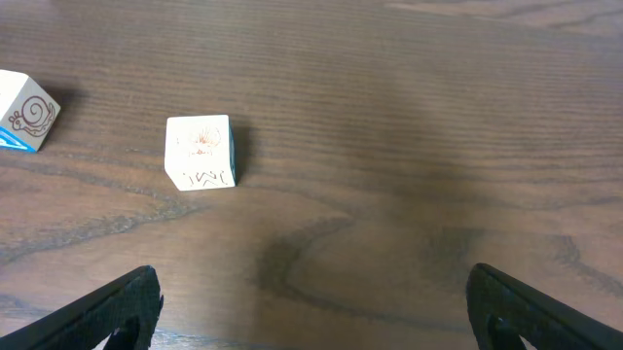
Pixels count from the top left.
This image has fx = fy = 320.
| forward end effector travel left to the block at <29, 108> | 8.6 cm |
| required lateral move for the block at <29, 108> | left |
